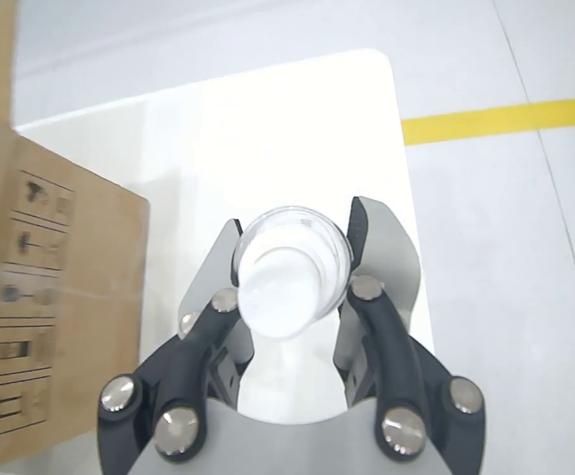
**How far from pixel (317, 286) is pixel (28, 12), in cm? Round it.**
246 centimetres

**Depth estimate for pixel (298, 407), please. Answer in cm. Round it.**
Its depth is about 30 centimetres.

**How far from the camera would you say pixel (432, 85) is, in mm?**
Pixel (432, 85) sits about 940 millimetres away.

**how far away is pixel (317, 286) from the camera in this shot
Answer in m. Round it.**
Around 0.08 metres.

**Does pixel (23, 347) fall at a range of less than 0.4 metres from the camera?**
Yep

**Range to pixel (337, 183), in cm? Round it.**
The depth is 32 centimetres.

